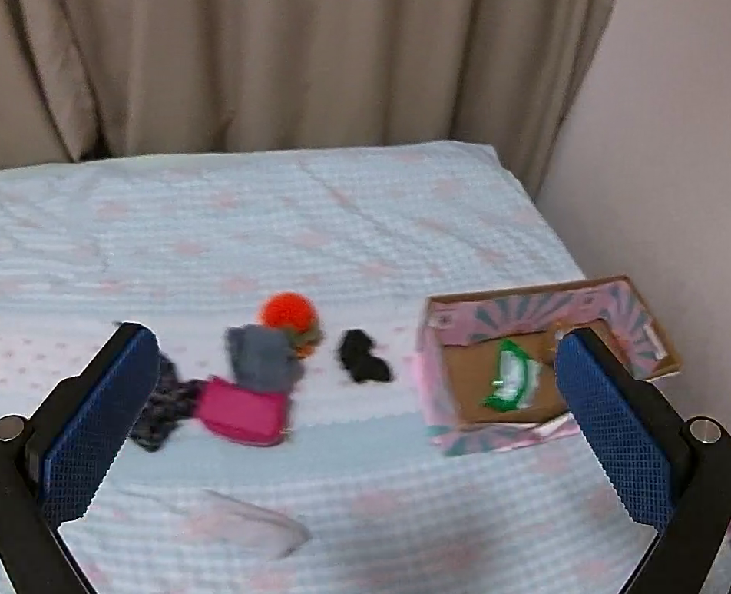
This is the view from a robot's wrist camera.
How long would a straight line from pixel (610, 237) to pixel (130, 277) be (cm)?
It comes to 91.3 cm.

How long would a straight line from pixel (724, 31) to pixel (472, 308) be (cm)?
It comes to 59.9 cm.

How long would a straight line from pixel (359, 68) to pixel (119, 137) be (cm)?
It comes to 51.9 cm.

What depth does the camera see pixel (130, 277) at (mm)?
About 660 mm.

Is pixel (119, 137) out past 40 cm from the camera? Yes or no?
yes

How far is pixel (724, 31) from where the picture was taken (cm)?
Pixel (724, 31) sits about 49.4 cm away.

